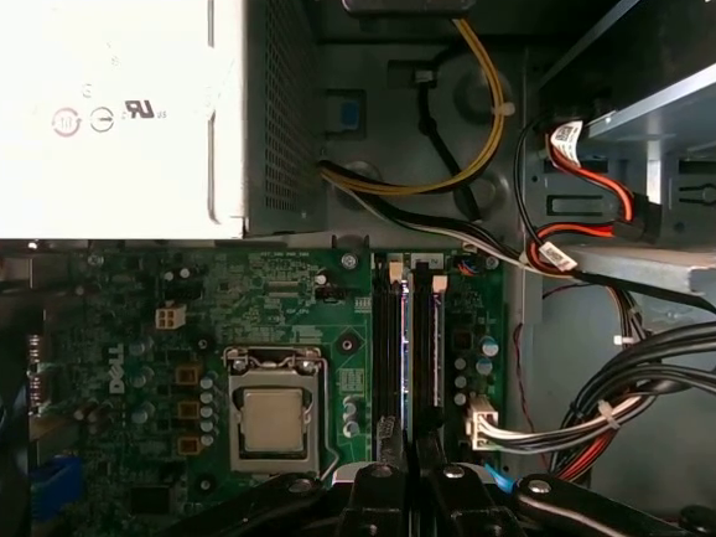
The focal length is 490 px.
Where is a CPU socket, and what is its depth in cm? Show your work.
Position in the image: (273, 381)
Opposite edges: (231, 409), (325, 409)
Apparent span = 325 − 231 = 94 px
True span ≈ 4.8 cm
Depth = focal length × true span / apparent span = 490 × 4.8 / 94 = 25.0 cm
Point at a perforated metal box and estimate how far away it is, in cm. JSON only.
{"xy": [151, 78], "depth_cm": 10.9}
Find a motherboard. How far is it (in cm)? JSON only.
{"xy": [209, 372], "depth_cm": 25.3}
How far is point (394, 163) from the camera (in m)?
0.261
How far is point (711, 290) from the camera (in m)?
0.118
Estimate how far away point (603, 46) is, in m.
0.177
